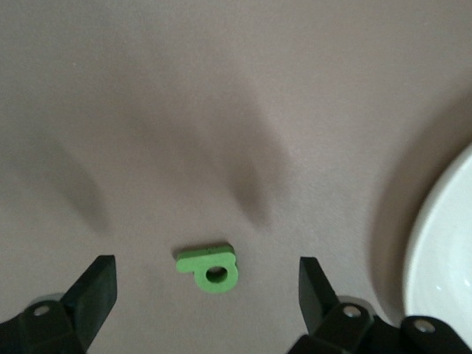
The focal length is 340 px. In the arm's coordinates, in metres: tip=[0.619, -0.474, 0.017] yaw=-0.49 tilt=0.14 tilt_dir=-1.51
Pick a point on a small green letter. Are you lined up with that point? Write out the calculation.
Small green letter: pixel (208, 267)
Where the gripper would land: (206, 264)
Gap right in the image ~ 0.001 m
Gap up in the image ~ -0.003 m
Image right, in the arm's axes = (cos(yaw), sin(yaw)) = (cos(-0.49), sin(-0.49)) = (0.882, -0.471)
Image up, in the arm's axes = (-sin(yaw), cos(yaw)) = (0.471, 0.882)
Move = gap right * image right + gap up * image up = 0.001 * (0.882, -0.471) + (-0.003) * (0.471, 0.882) = (-0.001, -0.003) m
Goal = tip + move = (0.619, -0.474) + (-0.001, -0.003) = (0.618, -0.477) m
Length of the move = sqrt((-0.001)**2 + (-0.003)**2) = 0.003 m
Lined up (within 0.02 m)? 0.003 < 0.02, so yes
